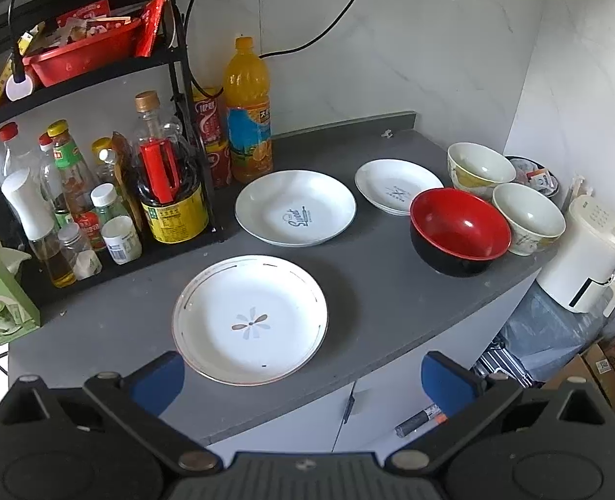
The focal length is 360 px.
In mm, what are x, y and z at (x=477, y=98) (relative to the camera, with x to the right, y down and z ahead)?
(539, -489, 993)

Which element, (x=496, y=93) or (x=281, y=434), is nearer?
(x=281, y=434)

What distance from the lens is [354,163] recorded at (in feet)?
2.58

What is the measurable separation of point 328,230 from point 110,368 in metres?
0.41

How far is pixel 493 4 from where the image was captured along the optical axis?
0.76m

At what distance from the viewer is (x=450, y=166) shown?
0.69m

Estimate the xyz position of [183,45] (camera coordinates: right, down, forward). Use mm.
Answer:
(-160, -268, 398)

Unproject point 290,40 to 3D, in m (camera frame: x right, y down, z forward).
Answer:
(-0.033, -0.418, 0.635)

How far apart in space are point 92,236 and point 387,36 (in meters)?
0.74

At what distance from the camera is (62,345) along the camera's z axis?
0.44m

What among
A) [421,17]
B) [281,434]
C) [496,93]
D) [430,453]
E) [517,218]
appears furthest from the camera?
[496,93]

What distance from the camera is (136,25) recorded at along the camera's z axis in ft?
1.25

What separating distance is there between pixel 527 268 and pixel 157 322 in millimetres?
627

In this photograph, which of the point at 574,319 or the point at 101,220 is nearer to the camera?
the point at 101,220

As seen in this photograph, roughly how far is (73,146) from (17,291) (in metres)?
0.24

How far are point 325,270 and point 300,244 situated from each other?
55mm

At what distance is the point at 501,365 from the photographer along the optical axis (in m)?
0.99

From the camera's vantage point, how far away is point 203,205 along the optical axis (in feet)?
1.86

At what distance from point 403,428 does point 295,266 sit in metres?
0.79

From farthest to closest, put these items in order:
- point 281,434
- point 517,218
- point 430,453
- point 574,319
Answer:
point 574,319 → point 517,218 → point 281,434 → point 430,453

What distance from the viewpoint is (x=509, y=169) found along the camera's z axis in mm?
677

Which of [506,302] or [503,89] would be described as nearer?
[506,302]

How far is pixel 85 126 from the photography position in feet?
1.77
